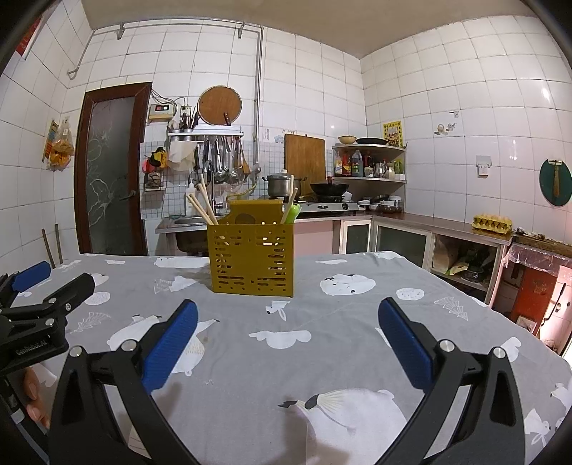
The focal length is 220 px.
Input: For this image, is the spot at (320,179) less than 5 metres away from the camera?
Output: Yep.
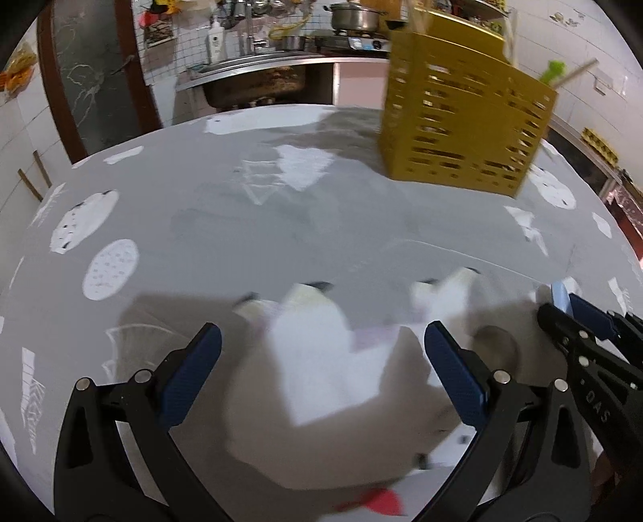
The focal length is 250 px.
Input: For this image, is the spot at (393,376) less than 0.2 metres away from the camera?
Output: Yep.
